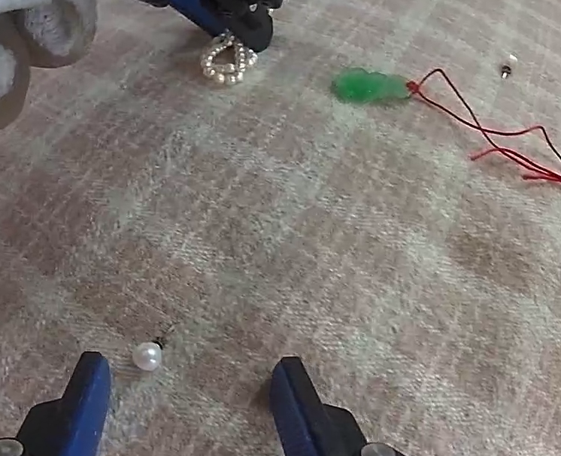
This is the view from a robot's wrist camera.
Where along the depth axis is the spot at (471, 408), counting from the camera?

Roughly 0.123 metres.

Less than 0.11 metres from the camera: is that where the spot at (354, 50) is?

No

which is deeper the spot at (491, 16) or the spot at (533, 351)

The spot at (491, 16), by depth.

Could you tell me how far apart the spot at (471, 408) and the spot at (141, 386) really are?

The distance is about 0.098 metres.

